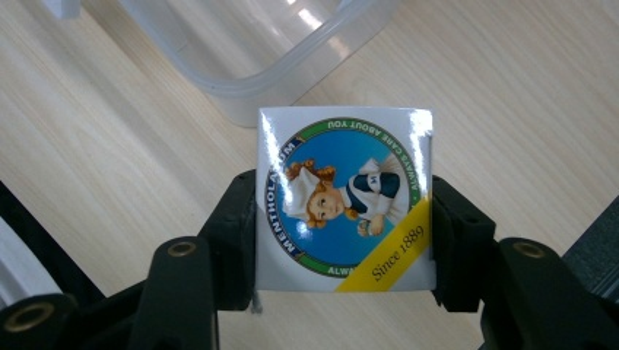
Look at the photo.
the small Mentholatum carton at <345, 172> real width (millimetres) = 45
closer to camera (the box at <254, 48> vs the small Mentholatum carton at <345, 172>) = small Mentholatum carton
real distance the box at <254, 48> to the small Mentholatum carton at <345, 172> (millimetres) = 211
